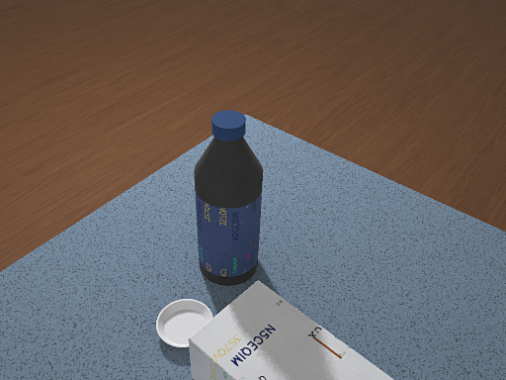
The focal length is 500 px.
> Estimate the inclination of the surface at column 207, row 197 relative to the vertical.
About 0 deg
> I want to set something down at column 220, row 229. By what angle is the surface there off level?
About 90 deg
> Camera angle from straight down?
About 50 deg
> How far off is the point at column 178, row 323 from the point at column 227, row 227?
About 11 cm
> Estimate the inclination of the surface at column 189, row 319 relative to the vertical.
About 90 deg
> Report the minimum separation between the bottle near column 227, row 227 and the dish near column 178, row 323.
About 3 cm
